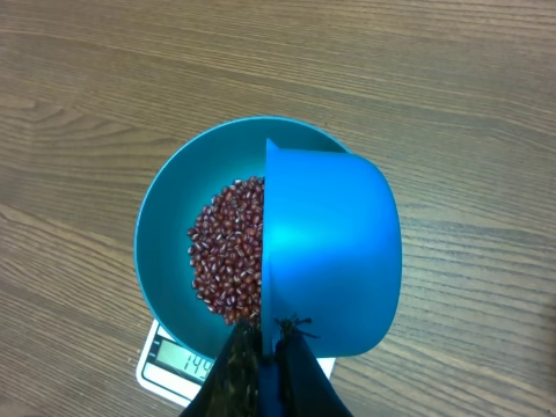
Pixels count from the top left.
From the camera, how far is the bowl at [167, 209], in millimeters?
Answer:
283 mm.
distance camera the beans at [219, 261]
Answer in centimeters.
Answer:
28.9 cm.
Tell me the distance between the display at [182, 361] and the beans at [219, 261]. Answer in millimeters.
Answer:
97 mm.
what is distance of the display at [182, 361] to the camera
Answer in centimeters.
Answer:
31.2 cm.
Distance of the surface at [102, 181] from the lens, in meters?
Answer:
0.388 m.
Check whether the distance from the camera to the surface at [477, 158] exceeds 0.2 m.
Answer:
Yes.
